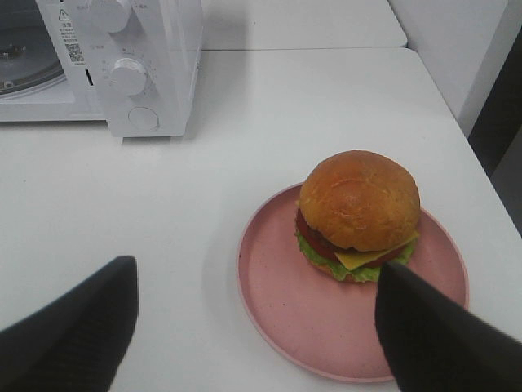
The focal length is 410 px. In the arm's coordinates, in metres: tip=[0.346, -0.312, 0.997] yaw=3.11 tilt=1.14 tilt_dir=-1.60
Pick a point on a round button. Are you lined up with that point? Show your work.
Round button: at (142, 118)
Where the gripper would land if it went straight down: below the picture
Error right in the picture: about -0.134 m
Error up in the picture: about 0.334 m
Picture right, in the arm's axes = (cos(yaw), sin(yaw)) = (cos(3.11), sin(3.11)) = (-1.000, 0.032)
Picture up, in the arm's axes = (-sin(yaw), cos(yaw)) = (-0.032, -1.000)
Move = error right * picture right + error up * picture up = -0.134 * (-1.000, 0.032) + 0.334 * (-0.032, -1.000) = (0.123, -0.338) m
Target = tip + move = (0.346, -0.312) + (0.123, -0.338) = (0.469, -0.650) m
Distance to move = sqrt(0.123^2 + (-0.338)^2) = 0.360 m
Lined up (within 0.02 m)? 0.360 >= 0.02, so no
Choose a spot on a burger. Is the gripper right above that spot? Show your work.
Burger: at (360, 203)
Where the gripper would land if it went straight down: below the picture
Error right in the picture: about 0.085 m
Error up in the picture: about 0.158 m
Picture right, in the arm's axes = (cos(yaw), sin(yaw)) = (cos(3.11), sin(3.11)) = (-1.000, 0.032)
Picture up, in the arm's axes = (-sin(yaw), cos(yaw)) = (-0.032, -1.000)
Move = error right * picture right + error up * picture up = 0.085 * (-1.000, 0.032) + 0.158 * (-0.032, -1.000) = (-0.090, -0.155) m
Target = tip + move = (0.346, -0.312) + (-0.090, -0.155) = (0.256, -0.467) m
Distance to move = sqrt((-0.090)^2 + (-0.155)^2) = 0.179 m
Lined up (within 0.02 m)? 0.179 >= 0.02, so no
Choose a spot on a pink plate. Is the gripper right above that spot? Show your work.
Pink plate: at (314, 318)
Where the gripper would land if it went straight down: below the picture
Error right in the picture: about 0.051 m
Error up in the picture: about 0.102 m
Picture right, in the arm's axes = (cos(yaw), sin(yaw)) = (cos(3.11), sin(3.11)) = (-1.000, 0.032)
Picture up, in the arm's axes = (-sin(yaw), cos(yaw)) = (-0.032, -1.000)
Move = error right * picture right + error up * picture up = 0.051 * (-1.000, 0.032) + 0.102 * (-0.032, -1.000) = (-0.054, -0.100) m
Target = tip + move = (0.346, -0.312) + (-0.054, -0.100) = (0.292, -0.412) m
Distance to move = sqrt((-0.054)^2 + (-0.100)^2) = 0.114 m
Lined up (within 0.02 m)? 0.114 >= 0.02, so no
